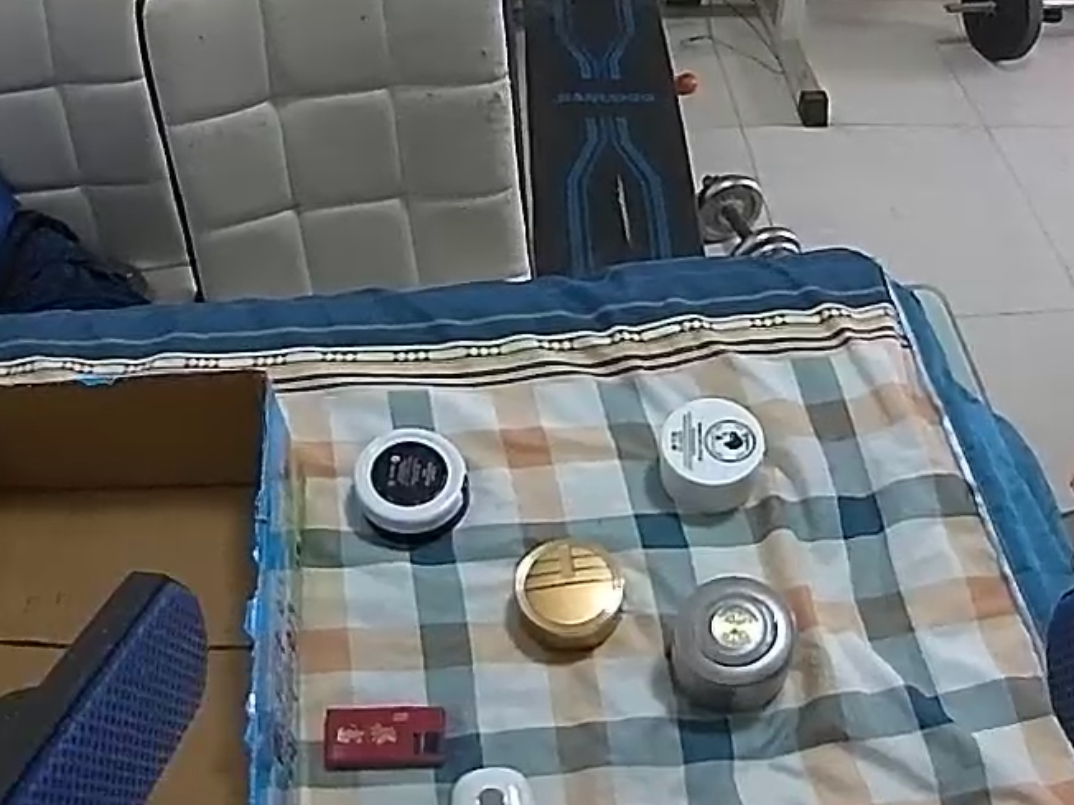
**Suppose the silver round tin at (x=732, y=641) and a cup placed at the exact middle of the image trade positions. Which way does the silver round tin at (x=732, y=641) travel, right or left?**
left

**To crop away whatever lies beyond the white jar at (x=710, y=455), on the side opposite the black-topped jar at (x=410, y=484), which edge of the image would you trim, right or left?**
right

**Would the empty cardboard box at (x=33, y=560) have to move leftward in the picture to reach its centre?**
no

